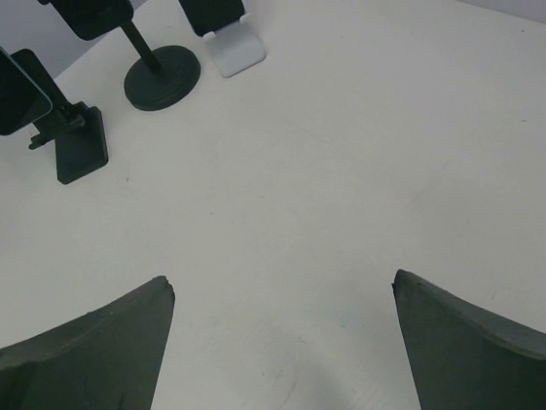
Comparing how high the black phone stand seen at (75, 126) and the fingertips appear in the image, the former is higher.
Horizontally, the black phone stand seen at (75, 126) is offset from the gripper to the left.
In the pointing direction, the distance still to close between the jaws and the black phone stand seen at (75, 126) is 32 cm.
